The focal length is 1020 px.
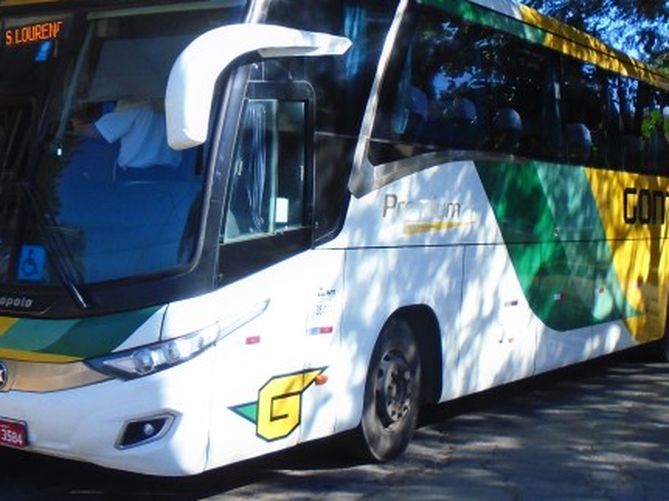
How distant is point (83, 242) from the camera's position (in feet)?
18.2

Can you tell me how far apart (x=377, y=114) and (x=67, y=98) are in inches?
79.1

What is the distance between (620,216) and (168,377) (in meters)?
6.57

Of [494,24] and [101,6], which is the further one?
[494,24]

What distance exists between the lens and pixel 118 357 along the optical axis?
529 cm

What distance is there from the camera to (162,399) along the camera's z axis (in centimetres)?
524

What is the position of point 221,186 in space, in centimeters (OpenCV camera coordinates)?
(-61, -34, 551)

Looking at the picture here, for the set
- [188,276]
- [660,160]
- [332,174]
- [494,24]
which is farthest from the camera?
[660,160]

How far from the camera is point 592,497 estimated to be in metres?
6.45

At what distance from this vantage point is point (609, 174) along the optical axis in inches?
407

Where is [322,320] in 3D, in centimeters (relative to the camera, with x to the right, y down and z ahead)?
(-8, 42, 619)

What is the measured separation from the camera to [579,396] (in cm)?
1014

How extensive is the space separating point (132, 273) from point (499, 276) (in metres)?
3.74

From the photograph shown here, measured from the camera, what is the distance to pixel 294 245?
236 inches

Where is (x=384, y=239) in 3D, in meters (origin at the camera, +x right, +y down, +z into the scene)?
(0.33, -0.07, 6.81)

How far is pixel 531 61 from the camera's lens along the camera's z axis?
8.94 m

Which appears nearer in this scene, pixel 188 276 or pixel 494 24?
pixel 188 276

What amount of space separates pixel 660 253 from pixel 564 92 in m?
2.97

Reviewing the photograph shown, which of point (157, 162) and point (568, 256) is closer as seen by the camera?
point (157, 162)

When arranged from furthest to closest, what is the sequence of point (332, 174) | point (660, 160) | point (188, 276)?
1. point (660, 160)
2. point (332, 174)
3. point (188, 276)

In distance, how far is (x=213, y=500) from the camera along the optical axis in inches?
248

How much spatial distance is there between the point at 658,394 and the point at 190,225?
20.9 feet

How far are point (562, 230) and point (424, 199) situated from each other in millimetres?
2527
